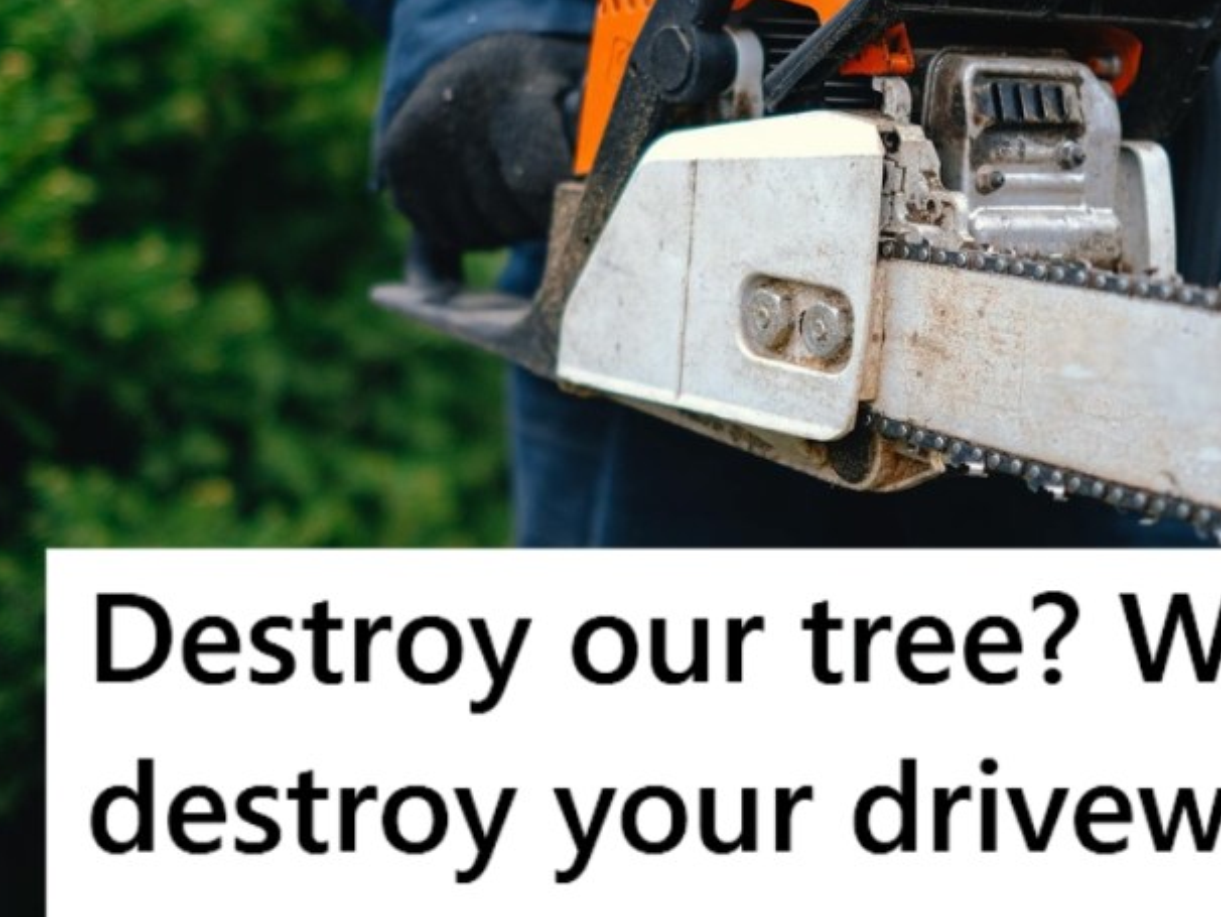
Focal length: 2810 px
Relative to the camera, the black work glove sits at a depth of 1.27 metres.
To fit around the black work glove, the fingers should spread 0.11 metres.
